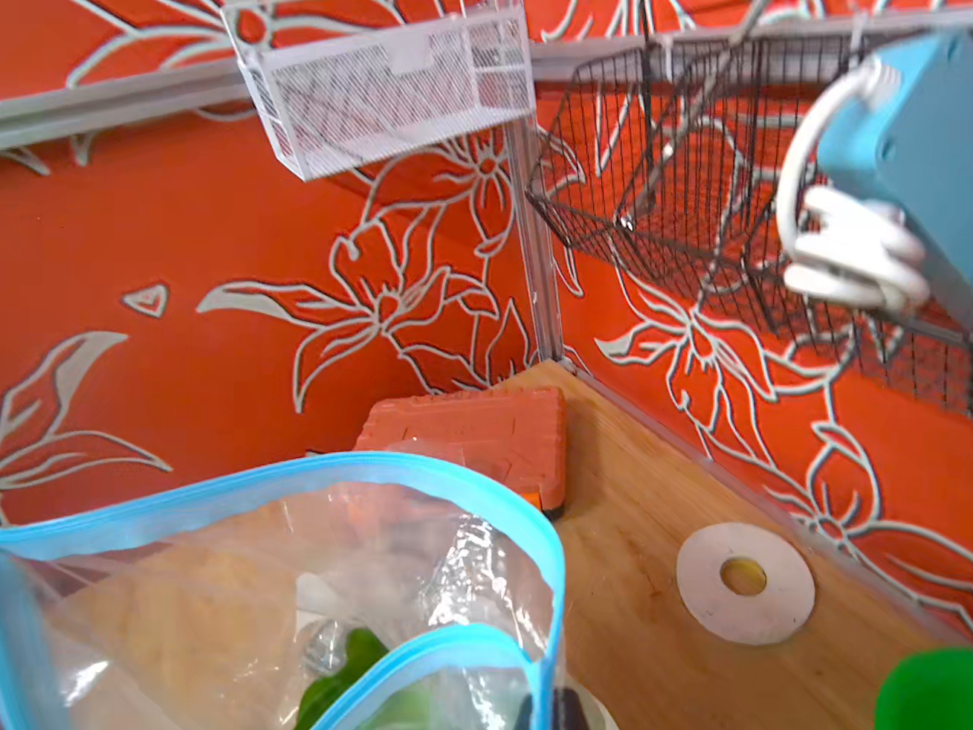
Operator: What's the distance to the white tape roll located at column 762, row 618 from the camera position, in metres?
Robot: I'd estimate 0.444 m.
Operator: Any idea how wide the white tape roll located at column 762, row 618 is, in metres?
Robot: About 0.124 m.
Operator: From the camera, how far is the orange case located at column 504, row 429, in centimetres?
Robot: It's about 61.3 cm away.
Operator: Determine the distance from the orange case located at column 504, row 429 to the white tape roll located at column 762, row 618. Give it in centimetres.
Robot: My estimate is 33.8 cm.
